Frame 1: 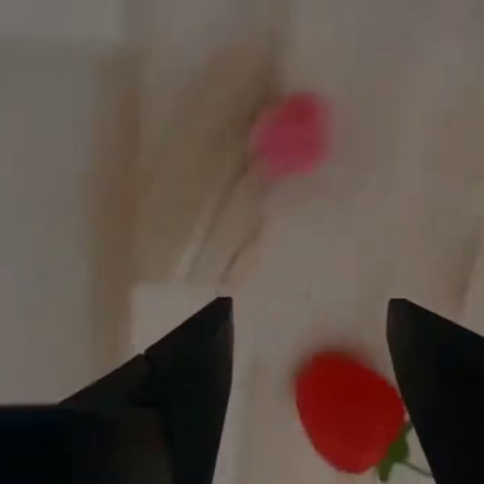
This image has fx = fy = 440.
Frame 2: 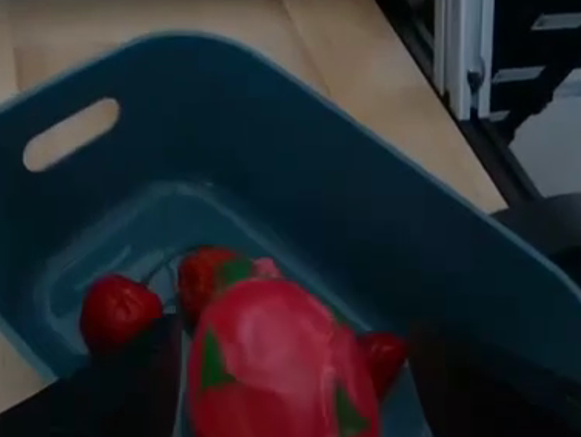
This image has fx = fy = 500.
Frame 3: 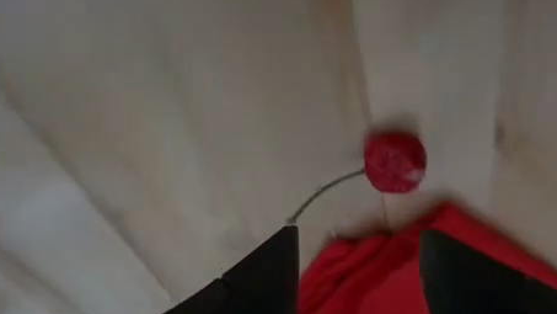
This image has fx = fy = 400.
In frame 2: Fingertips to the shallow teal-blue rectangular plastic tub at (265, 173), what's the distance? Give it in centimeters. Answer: 7.9
